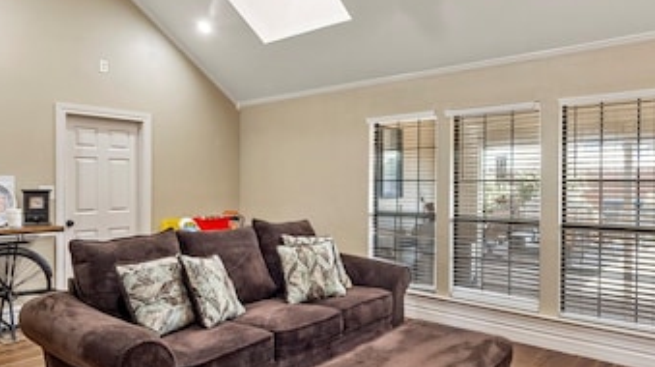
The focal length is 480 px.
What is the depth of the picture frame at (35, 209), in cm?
435.2
